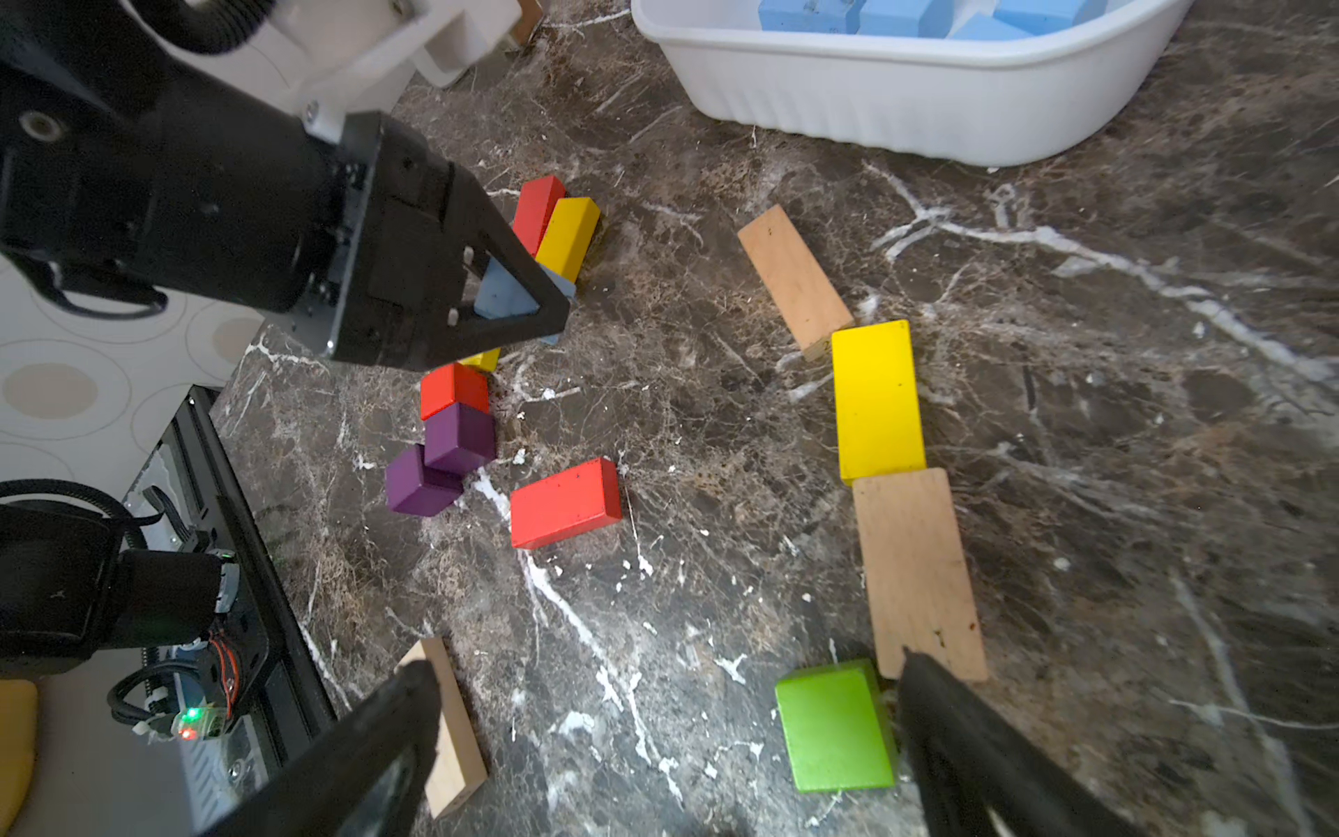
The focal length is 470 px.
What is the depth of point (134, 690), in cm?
39.1
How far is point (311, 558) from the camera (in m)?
0.353
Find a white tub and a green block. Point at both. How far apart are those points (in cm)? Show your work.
White tub: pixel (905, 101), depth ≈ 19.0 cm
Green block: pixel (834, 724), depth ≈ 14.8 cm
Difference in the image plane ≈ 21.4 cm
Depth difference = 19.0 − 14.8 = 4.2 cm
Total distance = √(difference in the image plane² + depth difference²) = √(21.4² + 4.2²) = 21.8 cm
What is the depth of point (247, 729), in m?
0.320
